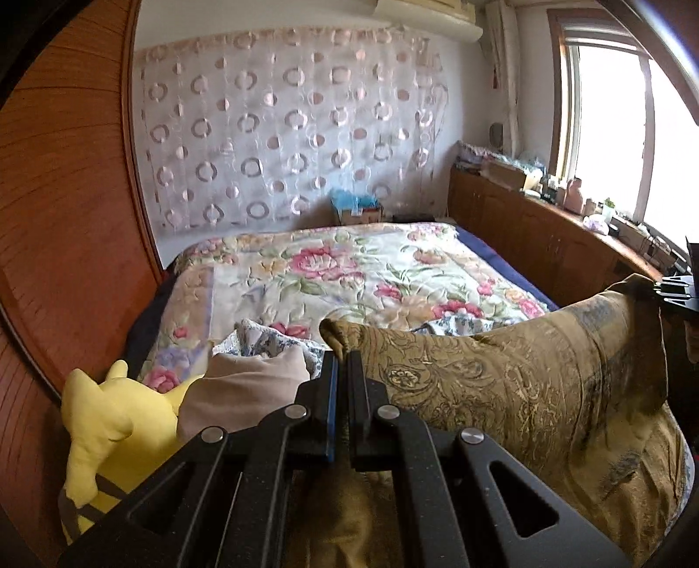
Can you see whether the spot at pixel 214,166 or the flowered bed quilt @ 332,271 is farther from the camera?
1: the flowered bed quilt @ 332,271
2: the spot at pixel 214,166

2

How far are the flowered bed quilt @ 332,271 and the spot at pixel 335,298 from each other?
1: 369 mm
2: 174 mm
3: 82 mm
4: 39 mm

2

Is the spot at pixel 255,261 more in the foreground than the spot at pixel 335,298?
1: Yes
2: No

2

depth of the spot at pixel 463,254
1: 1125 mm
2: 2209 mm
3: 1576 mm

1

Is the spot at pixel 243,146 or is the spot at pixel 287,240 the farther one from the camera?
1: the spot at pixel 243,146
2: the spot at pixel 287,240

1

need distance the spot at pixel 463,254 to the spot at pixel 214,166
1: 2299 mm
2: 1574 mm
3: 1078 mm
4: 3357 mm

2

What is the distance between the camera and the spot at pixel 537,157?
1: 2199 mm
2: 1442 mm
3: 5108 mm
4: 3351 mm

2

